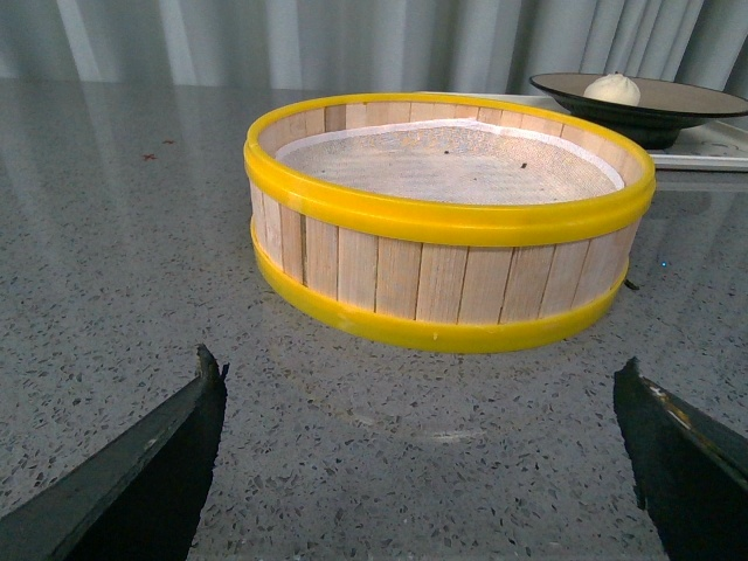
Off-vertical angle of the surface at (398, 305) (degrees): 0
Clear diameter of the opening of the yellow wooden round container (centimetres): 21.2
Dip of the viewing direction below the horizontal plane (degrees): 32
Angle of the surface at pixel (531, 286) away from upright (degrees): 1
